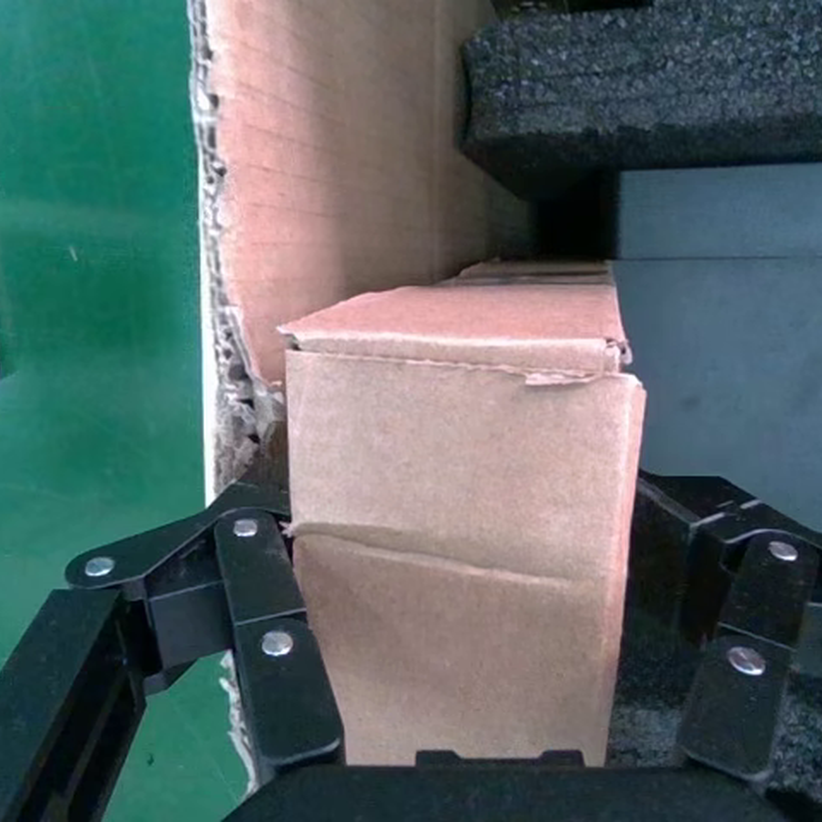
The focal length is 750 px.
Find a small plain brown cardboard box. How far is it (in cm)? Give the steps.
Position in the image: (468, 401)
Opposite edges: (293, 514), (629, 514)
Size in pixels = 629 - 293 = 336 px
Actual size: about 5.9 cm
Distance = focal length * actual size / size in pixels = 750 * 5.9 / 336 = 13.2 cm
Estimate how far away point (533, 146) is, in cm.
28.2
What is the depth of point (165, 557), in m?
0.120
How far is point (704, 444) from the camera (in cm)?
35.4
